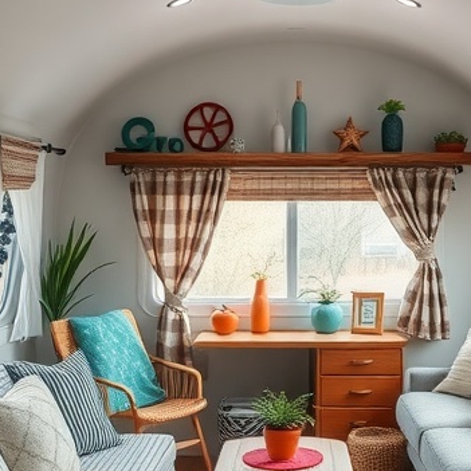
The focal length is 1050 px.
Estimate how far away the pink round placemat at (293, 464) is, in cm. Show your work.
Endpoints: (241, 459), (323, 457)
Actual size ≈ 34.9 cm
Size in pixels = √((323 - 241)² + (459 - 457)²) = 82 px
Depth = focal length × actual size / size in pixels = 1050 × 34.9 / 82 = 446.9 cm
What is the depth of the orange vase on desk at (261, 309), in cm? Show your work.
Endpoints: (260, 278), (260, 335)
Actual size ≈ 33.9 cm
Size in pixels = 335 - 278 = 57 px
Depth = focal length × actual size / size in pixels = 1050 × 33.9 / 57 = 624.5 cm
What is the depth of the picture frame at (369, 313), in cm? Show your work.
Endpoints: (367, 292), (367, 334)
Actual size ≈ 25.3 cm
Size in pixels = 334 - 292 = 42 px
Depth = focal length × actual size / size in pixels = 1050 × 25.3 / 42 = 632.5 cm
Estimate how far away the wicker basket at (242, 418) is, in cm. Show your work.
Endpoints: (216, 421), (261, 421)
Actual size ≈ 25.4 cm
Size in pixels = 261 - 216 = 45 px
Depth = focal length × actual size / size in pixels = 1050 × 25.4 / 45 = 592.7 cm
